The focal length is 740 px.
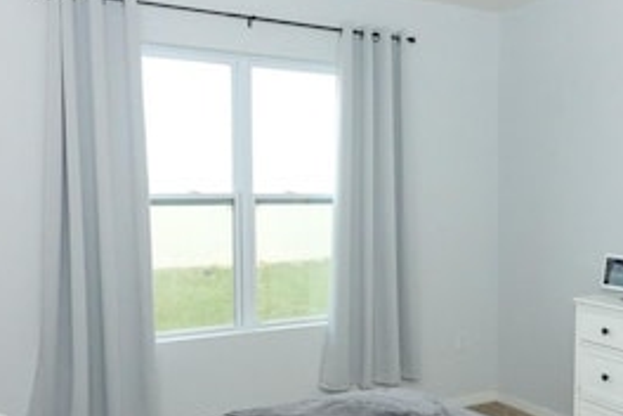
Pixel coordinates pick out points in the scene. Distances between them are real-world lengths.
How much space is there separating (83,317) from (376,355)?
5.39 ft

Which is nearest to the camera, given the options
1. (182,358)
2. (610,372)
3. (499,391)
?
(610,372)

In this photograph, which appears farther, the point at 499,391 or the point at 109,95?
the point at 499,391

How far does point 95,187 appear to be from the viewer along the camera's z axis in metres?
3.71

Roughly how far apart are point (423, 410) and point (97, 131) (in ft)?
6.90

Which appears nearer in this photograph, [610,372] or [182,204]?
[610,372]

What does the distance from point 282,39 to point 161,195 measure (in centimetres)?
108

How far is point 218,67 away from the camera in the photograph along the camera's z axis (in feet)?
13.5

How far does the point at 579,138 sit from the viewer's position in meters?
4.12

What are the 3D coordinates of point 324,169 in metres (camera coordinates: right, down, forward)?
(0.10, -0.22, 4.39)

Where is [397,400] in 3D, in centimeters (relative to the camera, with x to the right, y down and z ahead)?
(32, 70, 261)

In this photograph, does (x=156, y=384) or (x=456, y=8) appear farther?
(x=456, y=8)

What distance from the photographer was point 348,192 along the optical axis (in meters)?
4.25

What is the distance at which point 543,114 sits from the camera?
4385 mm

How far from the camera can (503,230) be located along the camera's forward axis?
15.6 feet

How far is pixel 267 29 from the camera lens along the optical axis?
164 inches

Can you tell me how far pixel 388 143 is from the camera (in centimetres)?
432

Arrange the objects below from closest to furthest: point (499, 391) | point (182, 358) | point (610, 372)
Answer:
point (610, 372) < point (182, 358) < point (499, 391)

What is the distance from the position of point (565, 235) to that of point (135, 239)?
2398 mm

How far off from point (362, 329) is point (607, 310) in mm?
1489

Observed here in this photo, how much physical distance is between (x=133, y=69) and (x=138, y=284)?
1.05 metres

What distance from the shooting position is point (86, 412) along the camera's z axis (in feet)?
11.9

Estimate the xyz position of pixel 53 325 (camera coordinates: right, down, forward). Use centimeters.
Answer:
(-118, 56, 364)
